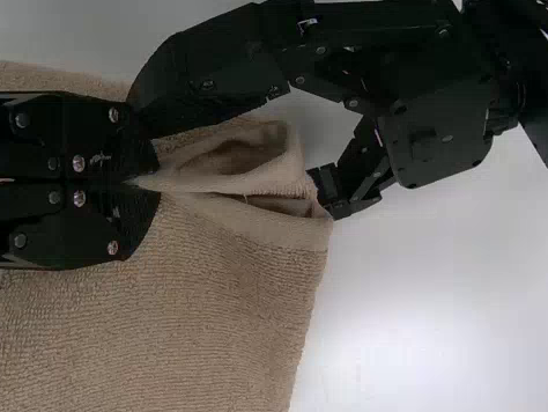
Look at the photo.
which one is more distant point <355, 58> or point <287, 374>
point <287, 374>
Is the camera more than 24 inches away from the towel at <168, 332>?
No
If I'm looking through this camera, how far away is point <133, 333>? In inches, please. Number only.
10.7
